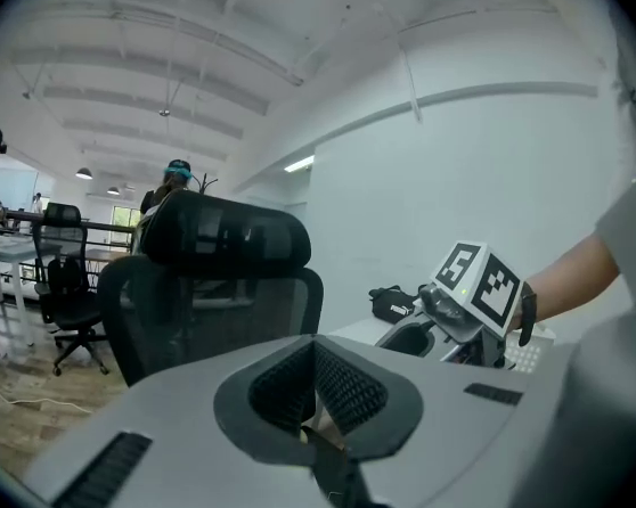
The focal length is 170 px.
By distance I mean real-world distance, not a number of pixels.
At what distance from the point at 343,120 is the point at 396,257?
1234 mm

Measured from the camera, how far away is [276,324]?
41.5 cm

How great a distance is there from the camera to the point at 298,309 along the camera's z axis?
0.466 meters

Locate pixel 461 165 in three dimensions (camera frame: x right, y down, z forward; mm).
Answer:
(765, -462, 706)

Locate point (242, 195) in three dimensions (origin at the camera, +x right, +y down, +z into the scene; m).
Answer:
(-2.041, -1.585, 4.259)

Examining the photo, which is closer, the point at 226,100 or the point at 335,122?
the point at 335,122

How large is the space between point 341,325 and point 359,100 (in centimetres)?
180.4

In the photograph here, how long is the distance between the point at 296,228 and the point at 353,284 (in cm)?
83.2

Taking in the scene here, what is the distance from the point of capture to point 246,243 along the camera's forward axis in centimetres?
35.9

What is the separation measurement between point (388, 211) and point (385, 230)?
122 millimetres

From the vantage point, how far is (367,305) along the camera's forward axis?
1061mm

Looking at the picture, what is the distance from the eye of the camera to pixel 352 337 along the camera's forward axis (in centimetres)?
61.1

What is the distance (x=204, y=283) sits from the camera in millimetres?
302

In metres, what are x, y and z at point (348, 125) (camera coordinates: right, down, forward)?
(0.261, -1.070, 1.228)

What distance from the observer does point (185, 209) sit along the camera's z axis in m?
0.257

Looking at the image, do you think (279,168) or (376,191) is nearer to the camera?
(376,191)

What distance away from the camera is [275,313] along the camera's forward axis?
0.416 m

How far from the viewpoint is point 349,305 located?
1.163 m

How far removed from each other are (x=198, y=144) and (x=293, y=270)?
5361 millimetres

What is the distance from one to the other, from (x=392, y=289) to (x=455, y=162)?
789mm

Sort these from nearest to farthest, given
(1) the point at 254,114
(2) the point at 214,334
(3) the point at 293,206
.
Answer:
1. (2) the point at 214,334
2. (1) the point at 254,114
3. (3) the point at 293,206

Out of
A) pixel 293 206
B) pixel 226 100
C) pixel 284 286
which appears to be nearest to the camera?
pixel 284 286

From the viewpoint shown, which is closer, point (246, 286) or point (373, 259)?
point (246, 286)
